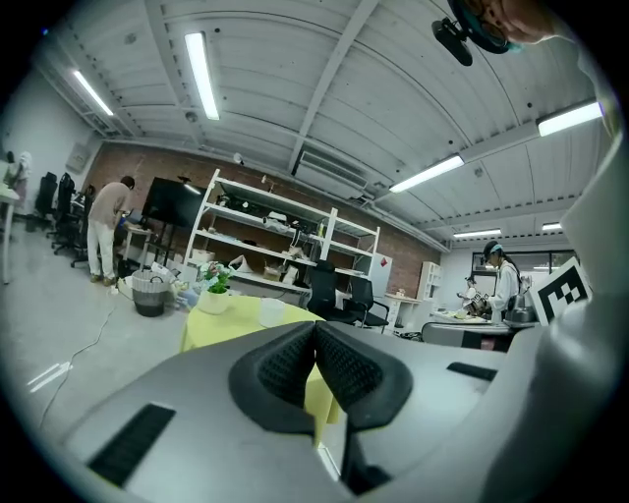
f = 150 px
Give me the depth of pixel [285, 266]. 2.526 m
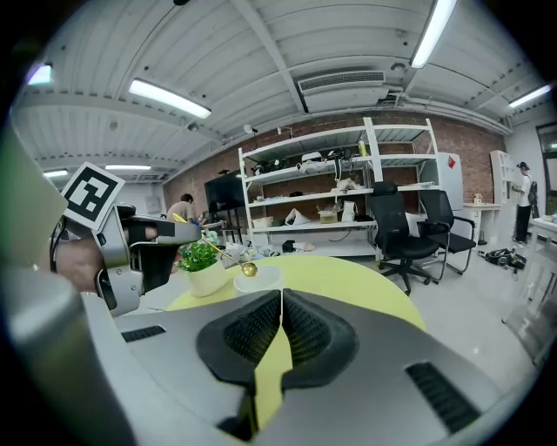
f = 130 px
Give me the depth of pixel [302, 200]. 2.618 m
